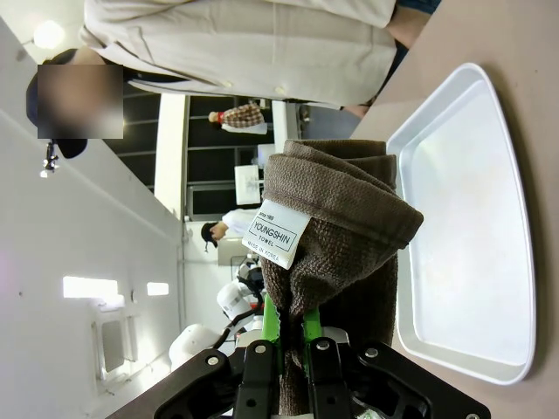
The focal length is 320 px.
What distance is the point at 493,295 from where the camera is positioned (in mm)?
300

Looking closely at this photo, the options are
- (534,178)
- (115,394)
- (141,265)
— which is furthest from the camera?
(141,265)

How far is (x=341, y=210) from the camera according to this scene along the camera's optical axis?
0.106 meters

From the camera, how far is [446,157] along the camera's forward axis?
0.390 meters

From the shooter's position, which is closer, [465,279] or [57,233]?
[465,279]

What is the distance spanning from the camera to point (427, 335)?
1.427ft

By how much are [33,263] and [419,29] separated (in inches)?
93.93

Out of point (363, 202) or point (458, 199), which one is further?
point (458, 199)

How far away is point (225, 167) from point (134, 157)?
1625 mm

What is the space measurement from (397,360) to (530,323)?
0.793 feet

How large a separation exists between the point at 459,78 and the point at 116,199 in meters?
3.565

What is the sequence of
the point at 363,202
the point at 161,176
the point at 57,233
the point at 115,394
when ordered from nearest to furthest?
the point at 363,202, the point at 57,233, the point at 115,394, the point at 161,176

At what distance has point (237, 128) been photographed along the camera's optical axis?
4.792m

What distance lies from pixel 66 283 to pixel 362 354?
2695mm

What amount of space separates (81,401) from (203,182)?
3.973 metres

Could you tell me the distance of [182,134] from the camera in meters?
5.196

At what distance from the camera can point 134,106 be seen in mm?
5147

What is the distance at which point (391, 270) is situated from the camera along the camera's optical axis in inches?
5.11

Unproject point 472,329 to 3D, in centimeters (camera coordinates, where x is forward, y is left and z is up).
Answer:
(33.3, -24.2, -14.3)

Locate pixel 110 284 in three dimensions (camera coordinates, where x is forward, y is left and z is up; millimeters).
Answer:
(2899, 1728, -699)

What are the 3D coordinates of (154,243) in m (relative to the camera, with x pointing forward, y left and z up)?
(4.426, 1.838, -0.413)

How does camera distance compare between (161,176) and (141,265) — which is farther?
(161,176)

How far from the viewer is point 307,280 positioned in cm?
11.3
